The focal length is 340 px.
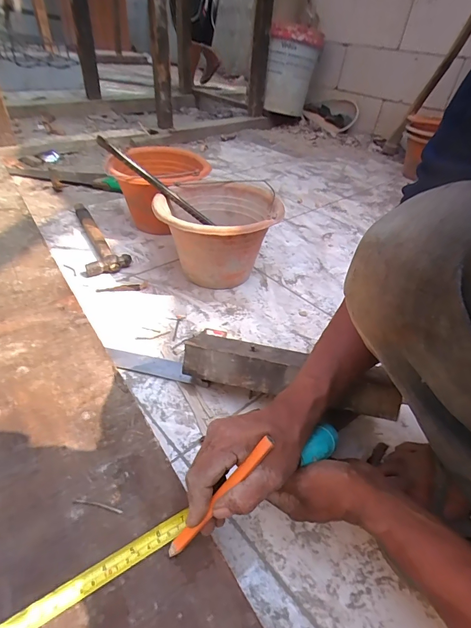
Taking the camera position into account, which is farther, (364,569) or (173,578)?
(364,569)

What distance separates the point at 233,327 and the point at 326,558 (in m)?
0.38

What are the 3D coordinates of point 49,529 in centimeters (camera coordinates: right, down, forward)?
(-17.6, 20.3, 32.0)

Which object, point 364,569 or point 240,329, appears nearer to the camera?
point 364,569

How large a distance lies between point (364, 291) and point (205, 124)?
1649 mm

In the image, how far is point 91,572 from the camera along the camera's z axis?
296 mm

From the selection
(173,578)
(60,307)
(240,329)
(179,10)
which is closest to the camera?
(173,578)

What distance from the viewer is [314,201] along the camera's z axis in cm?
111.4

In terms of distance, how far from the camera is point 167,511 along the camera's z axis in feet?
1.12

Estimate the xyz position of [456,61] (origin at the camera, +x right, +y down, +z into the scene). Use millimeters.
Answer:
(852, -977, 1311)

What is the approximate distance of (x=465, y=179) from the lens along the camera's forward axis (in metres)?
0.21

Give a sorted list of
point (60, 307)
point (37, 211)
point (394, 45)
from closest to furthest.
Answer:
point (60, 307) < point (37, 211) < point (394, 45)

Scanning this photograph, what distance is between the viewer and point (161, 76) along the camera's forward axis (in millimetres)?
1325

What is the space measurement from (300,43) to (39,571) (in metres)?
1.92

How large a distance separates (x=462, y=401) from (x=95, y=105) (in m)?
2.11

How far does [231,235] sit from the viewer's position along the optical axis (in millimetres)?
596

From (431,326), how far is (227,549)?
317 mm

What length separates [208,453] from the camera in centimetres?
29.8

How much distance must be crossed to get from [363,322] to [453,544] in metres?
0.20

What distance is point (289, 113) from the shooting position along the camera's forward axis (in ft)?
5.92

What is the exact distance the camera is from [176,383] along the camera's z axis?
525 mm

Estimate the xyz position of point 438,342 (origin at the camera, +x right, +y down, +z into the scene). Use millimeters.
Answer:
(131, 18, 220)

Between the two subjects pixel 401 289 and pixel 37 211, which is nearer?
pixel 401 289
